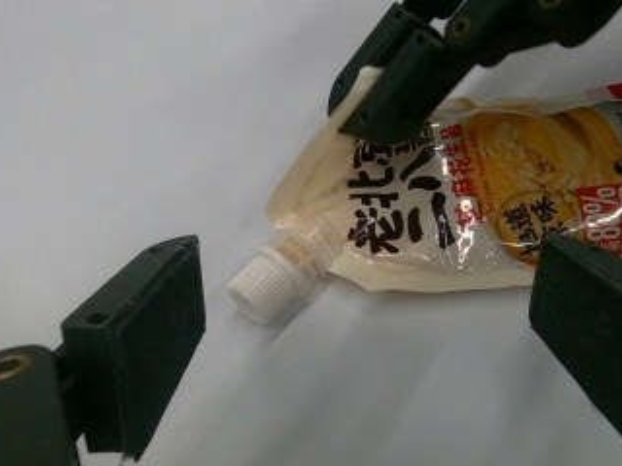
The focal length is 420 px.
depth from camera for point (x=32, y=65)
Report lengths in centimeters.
That's 21.9cm.

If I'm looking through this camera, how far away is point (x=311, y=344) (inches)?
About 5.1in from the camera.

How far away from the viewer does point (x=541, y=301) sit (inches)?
3.6in, roughly.

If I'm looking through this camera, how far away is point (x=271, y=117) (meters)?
Estimated at 0.185m.

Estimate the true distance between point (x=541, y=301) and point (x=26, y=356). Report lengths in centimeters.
Close to 9.7cm.

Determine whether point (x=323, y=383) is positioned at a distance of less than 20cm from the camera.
yes

